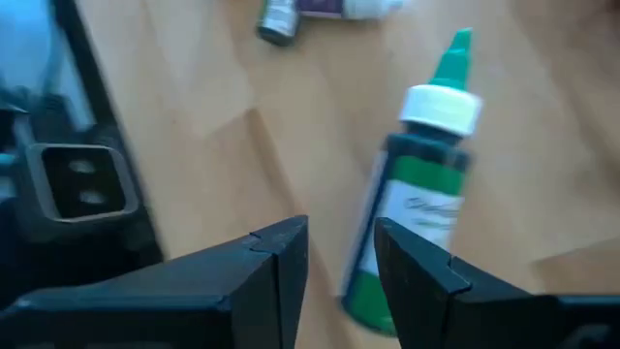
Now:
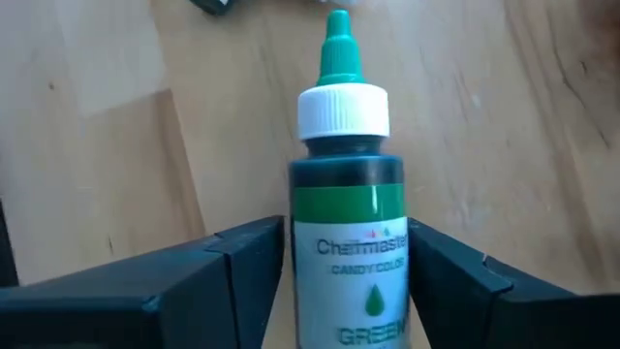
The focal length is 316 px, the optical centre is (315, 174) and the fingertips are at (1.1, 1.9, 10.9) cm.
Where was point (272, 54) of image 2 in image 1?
[328, 67]
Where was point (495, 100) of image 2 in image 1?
[510, 71]
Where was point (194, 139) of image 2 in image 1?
[280, 140]
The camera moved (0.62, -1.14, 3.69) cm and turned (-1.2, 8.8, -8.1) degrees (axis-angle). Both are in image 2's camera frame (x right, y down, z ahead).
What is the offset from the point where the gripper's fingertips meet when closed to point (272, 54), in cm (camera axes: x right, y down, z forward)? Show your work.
Same point in image 1: (328, 67)
Lens distortion: small
With the camera's turn undone = (328, 67) rotated by (1.2, -8.8, 8.1) degrees = (295, 59)
Parallax in x = 295 - 272 = 23 px
Pixels from centre = 295 - 315 = -20 px
Depth = (focal length * move right - pixels from centre * move ahead) / parallax = (316 * 0.62 - (-20) * 3.69) / 23 = (195.92 - (-73.8)) / 23 = 269.72 / 23 = 11.7 cm
Right of the camera = (x - centre x) * depth / focal length = (272 - 315) * 11.7 / 316 = -1.6 cm
Down from the camera = (y - centre y) * depth / focal length = (54 - 174) * 11.7 / 316 = -4.4 cm
From the fingertips = (right, down, depth) - fingertips = (-1.6, -4.4, 11.7) - (1.1, 1.9, 10.9) = (-2.7, -6.3, 0.8) cm
Would the fingertips close on that exact spot? no
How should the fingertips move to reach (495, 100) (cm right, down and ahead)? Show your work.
Same point in image 1: (510, 71)
Lens distortion: small
With the camera's turn undone = (510, 71) rotated by (1.2, -8.8, 8.1) degrees = (461, 95)
Parallax in x = 461 - 495 = -34 px
Pixels from centre = 461 - 315 = 146 px
Depth = (focal length * move right - pixels from centre * move ahead) / parallax = (316 * 0.62 - 146 * 3.69) / (-34) = (195.92 - 538.74) / (-34) = -342.82 / (-34) = 10.1 cm
Right of the camera = (x - centre x) * depth / focal length = (495 - 315) * 10.1 / 316 = 5.8 cm
Down from the camera = (y - centre y) * depth / focal length = (100 - 174) * 10.1 / 316 = -2.4 cm
From the fingertips = (right, down, depth) - fingertips = (5.8, -2.4, 10.1) - (1.1, 1.9, 10.9) = (4.7, -4.3, -0.8) cm
Would the fingertips close on that exact spot? no
